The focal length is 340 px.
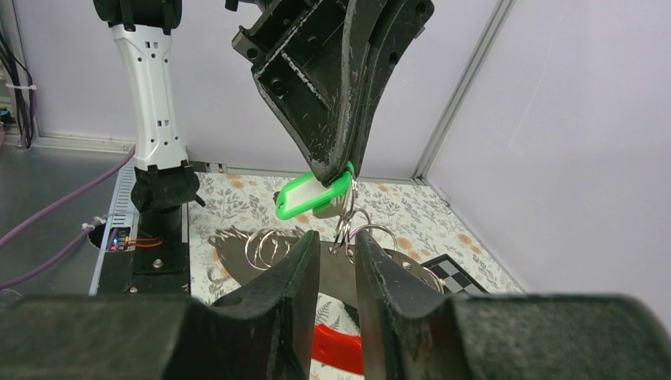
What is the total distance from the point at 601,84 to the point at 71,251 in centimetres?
99.8

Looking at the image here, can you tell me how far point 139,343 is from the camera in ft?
0.102

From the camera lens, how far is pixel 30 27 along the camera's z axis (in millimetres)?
609

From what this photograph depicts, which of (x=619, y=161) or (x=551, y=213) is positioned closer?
(x=619, y=161)

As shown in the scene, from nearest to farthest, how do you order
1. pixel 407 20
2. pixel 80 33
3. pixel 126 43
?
pixel 407 20 → pixel 126 43 → pixel 80 33

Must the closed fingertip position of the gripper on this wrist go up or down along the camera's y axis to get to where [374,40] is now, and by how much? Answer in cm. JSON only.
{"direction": "up", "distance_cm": 9.8}

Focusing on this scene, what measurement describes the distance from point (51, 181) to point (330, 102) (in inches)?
27.24

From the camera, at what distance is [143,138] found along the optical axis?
19.04 inches

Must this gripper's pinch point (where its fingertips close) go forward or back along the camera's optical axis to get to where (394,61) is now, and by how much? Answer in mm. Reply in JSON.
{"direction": "forward", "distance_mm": 42}

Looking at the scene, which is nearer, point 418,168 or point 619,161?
point 619,161

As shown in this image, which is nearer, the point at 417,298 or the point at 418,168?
the point at 417,298

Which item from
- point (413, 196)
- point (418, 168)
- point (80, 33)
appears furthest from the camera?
point (418, 168)

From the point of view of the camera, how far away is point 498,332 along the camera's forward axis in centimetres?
3.2

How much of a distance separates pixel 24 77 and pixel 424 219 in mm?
906

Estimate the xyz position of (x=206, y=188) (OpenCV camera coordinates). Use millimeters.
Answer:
(-286, -13, 738)

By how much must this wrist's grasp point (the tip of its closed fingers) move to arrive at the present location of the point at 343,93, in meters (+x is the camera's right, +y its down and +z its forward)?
(0.003, -0.066, 0.014)

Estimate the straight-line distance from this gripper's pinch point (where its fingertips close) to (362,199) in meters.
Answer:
0.747

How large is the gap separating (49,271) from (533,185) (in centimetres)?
93.6

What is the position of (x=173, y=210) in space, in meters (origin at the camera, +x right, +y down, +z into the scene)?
(-0.275, 0.027, 0.568)

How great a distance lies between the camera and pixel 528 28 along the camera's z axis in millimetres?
826

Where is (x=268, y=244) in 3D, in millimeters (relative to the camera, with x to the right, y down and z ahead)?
(-135, 96, 657)

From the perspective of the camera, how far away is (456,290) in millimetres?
684

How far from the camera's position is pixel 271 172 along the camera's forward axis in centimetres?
88.7

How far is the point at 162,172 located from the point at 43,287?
8.55 inches

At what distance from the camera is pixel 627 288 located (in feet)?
2.063

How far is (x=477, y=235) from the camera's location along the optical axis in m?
0.932

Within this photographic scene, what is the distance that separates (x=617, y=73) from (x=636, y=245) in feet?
1.081
